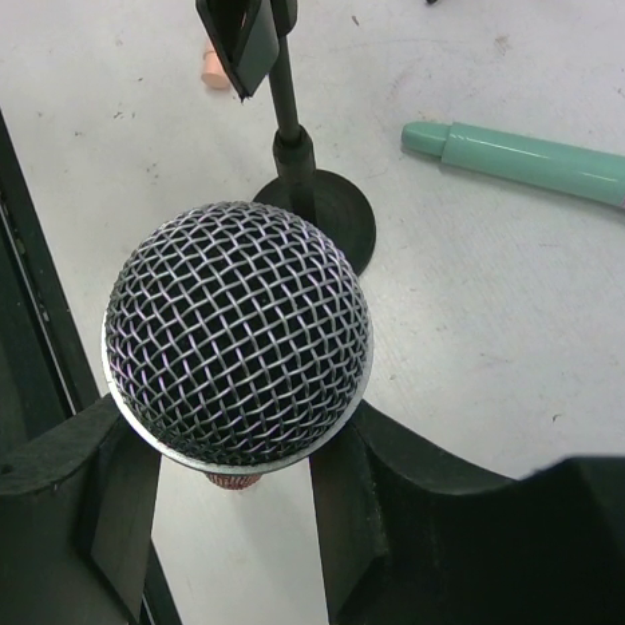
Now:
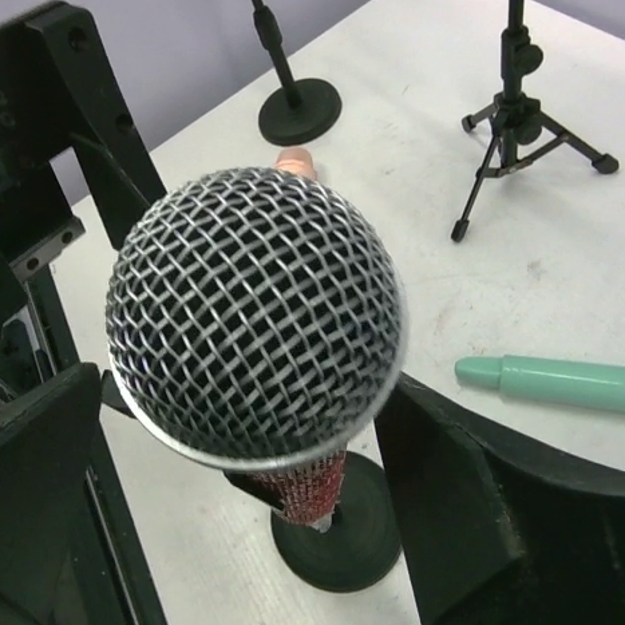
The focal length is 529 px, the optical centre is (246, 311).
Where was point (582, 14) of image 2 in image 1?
out of view
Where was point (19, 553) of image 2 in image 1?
on the gripper
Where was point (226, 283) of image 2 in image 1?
moved
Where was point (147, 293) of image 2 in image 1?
moved
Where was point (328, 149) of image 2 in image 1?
out of view
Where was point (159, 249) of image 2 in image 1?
moved
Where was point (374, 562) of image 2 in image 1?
hidden
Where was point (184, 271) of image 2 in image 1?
moved
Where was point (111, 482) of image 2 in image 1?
[28, 219]
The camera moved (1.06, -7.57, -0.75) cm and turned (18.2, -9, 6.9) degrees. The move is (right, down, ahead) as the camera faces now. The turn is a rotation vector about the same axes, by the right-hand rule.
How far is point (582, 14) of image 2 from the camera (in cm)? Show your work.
Match in image 1: out of view, so can't triangulate
Depth by eye ≈ 59.8 cm
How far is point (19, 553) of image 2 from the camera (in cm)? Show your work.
Match in image 1: it moves with the camera, so can't triangulate
Depth by eye ≈ 9.4 cm
